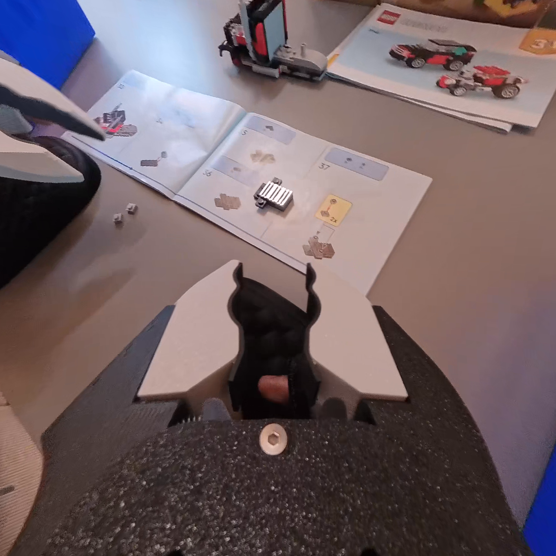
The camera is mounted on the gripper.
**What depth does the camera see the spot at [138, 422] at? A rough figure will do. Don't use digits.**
Six centimetres

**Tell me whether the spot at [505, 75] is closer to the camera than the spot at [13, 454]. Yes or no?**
No

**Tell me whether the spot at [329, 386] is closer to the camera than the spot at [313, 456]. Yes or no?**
No

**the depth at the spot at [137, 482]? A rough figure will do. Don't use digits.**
Four centimetres

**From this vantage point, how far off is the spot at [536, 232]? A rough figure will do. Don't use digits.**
Seventeen centimetres

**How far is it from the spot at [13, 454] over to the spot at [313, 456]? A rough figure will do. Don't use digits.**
Twenty-three centimetres

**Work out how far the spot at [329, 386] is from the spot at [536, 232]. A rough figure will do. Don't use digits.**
Twenty-one centimetres

